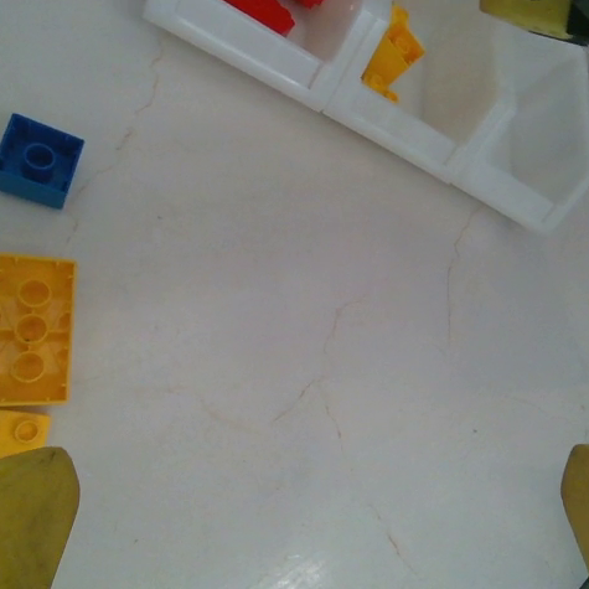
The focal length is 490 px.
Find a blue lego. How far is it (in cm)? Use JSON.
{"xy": [32, 168], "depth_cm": 22.1}
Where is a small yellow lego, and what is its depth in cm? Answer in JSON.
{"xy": [399, 48], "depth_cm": 35.8}
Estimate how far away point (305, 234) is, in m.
0.32
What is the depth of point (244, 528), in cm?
25.1
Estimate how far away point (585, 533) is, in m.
0.09
